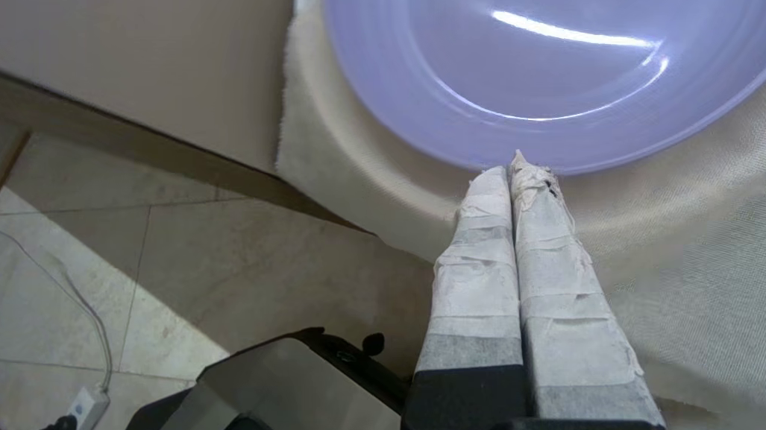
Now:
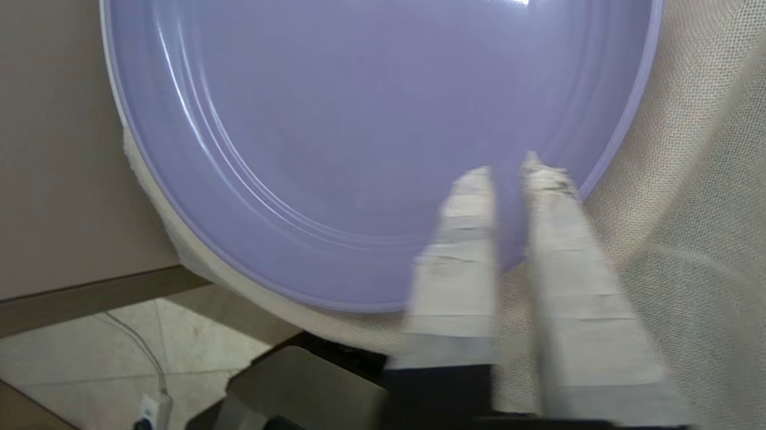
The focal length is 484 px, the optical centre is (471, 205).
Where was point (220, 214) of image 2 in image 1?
[374, 90]
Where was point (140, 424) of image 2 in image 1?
[66, 420]
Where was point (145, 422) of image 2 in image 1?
[72, 419]
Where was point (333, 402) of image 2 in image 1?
[317, 407]
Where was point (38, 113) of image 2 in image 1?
out of view
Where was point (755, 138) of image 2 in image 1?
out of view
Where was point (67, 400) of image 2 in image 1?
out of view
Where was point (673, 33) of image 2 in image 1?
out of view
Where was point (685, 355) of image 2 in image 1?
out of view
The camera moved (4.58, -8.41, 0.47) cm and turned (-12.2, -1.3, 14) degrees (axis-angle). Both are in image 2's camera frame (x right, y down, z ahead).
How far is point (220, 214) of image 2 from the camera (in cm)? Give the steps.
Match in image 1: (374, 90)
Lens distortion: small
Corrected for the turn = (374, 90) rotated by (12.2, 1.3, -14) degrees = (339, 4)
Disparity in y = 4 - 214 = -210 px
Pixels from centre = 4 - 205 = -201 px
Depth = (focal length * move down - pixels from centre * move ahead) / disparity = (484 * (-8.41) - (-201) * 0.47) / (-210) = (-4070.44 - (-94.47)) / (-210) = -3975.97 / (-210) = 18.9 cm
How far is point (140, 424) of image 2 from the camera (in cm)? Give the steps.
Match in image 1: (66, 420)
Lens distortion: small
Corrected for the turn = (66, 420) rotated by (12.2, 1.3, -14) degrees = (162, 383)
Disparity in y = 383 - 424 = -41 px
Pixels from centre = 383 - 205 = 178 px
Depth = (focal length * move down - pixels from centre * move ahead) / disparity = (484 * (-8.41) - 178 * 0.47) / (-41) = (-4070.44 - 83.66) / (-41) = -4154.1 / (-41) = 101.3 cm
